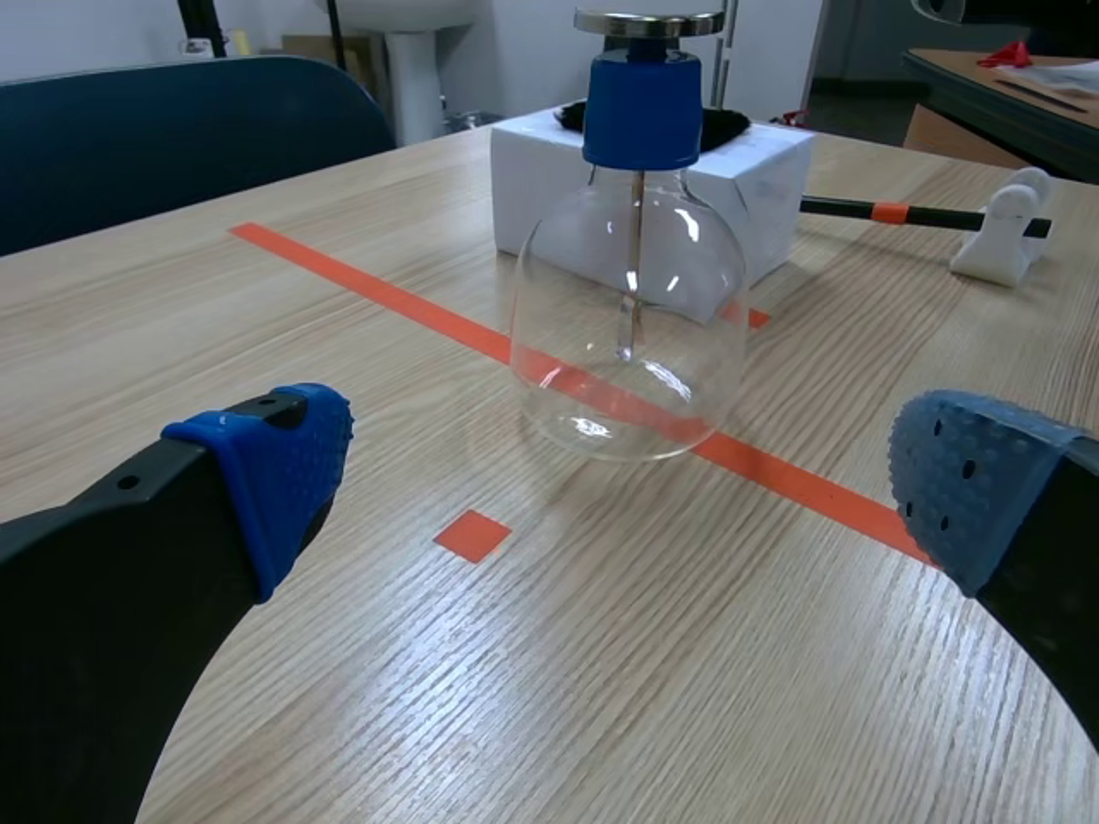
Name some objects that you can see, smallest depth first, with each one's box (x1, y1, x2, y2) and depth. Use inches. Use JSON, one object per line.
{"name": "clear glass bottle", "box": [512, 12, 749, 460], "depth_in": 9.2}
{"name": "white box", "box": [491, 110, 812, 285], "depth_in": 13.5}
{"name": "black fuzzy object", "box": [555, 101, 750, 153], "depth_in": 15.0}
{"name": "white plastic stand", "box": [950, 168, 1053, 287], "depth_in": 15.9}
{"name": "black rod", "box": [800, 196, 1053, 239], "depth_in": 18.2}
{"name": "dark blue chair", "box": [0, 57, 395, 256], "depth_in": 18.9}
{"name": "white plastic stand", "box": [385, 31, 443, 146], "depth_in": 89.8}

